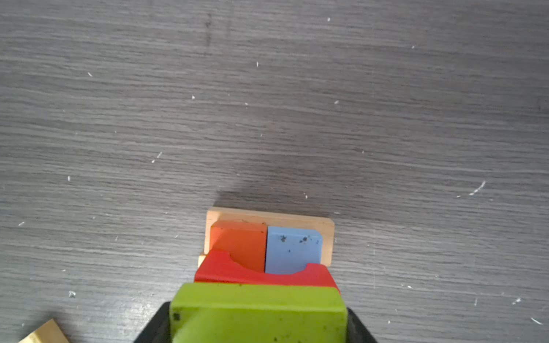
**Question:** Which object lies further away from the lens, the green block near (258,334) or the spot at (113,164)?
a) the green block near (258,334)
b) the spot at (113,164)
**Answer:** b)

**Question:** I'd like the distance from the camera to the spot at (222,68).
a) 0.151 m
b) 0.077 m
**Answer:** a)

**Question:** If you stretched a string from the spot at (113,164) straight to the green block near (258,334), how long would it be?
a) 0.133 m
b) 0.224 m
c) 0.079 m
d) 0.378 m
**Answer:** a)

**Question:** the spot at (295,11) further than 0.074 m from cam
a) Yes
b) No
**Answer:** a)

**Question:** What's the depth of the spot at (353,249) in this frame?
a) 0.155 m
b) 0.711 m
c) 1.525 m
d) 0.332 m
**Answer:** a)

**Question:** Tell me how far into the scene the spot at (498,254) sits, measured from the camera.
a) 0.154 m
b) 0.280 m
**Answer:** a)

